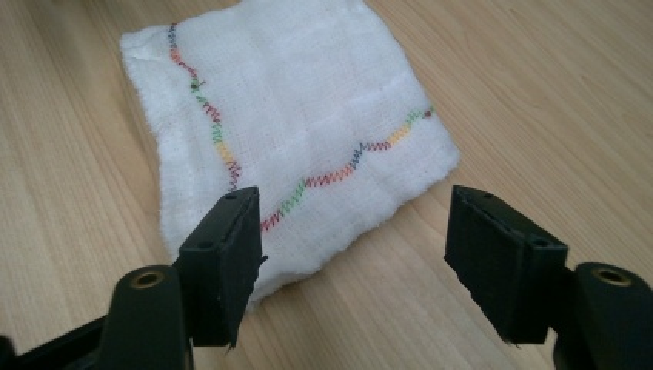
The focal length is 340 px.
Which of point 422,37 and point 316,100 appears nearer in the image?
point 316,100

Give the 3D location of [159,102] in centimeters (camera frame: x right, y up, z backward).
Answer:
(-7.5, 3.7, -15.0)

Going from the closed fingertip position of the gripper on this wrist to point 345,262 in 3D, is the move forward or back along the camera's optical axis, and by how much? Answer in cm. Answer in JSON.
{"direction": "forward", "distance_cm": 3.7}

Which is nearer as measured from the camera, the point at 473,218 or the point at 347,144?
the point at 473,218

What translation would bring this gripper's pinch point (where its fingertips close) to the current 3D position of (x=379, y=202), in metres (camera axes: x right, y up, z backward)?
(0.015, -0.001, -0.035)

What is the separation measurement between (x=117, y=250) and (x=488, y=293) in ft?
0.441

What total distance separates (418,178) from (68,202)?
15.1 centimetres

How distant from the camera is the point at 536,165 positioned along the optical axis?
7.81 inches

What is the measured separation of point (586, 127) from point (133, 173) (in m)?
0.273

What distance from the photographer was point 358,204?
14.4cm

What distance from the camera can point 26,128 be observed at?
149mm

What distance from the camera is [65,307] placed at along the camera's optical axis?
0.122 metres

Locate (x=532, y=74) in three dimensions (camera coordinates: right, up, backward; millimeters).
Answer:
(147, 78, -237)

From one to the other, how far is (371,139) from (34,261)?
0.471 ft

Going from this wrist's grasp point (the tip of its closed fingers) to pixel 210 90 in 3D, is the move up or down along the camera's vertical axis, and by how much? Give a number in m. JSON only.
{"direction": "up", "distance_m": 0.050}

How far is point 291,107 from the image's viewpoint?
0.151 metres

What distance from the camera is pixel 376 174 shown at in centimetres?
14.9

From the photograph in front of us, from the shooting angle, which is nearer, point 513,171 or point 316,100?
point 316,100

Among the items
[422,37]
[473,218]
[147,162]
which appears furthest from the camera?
[422,37]

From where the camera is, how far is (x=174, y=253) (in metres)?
0.124

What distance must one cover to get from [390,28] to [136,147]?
17.6 cm

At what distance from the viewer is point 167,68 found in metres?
0.158

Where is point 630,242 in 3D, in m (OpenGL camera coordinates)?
(0.171, -0.033, -0.186)

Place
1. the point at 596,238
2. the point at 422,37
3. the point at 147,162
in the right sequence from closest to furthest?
the point at 147,162 → the point at 596,238 → the point at 422,37

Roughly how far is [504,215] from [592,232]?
151 millimetres

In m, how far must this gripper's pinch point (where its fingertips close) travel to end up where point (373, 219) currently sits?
0.036

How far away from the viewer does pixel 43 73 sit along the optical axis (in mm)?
163
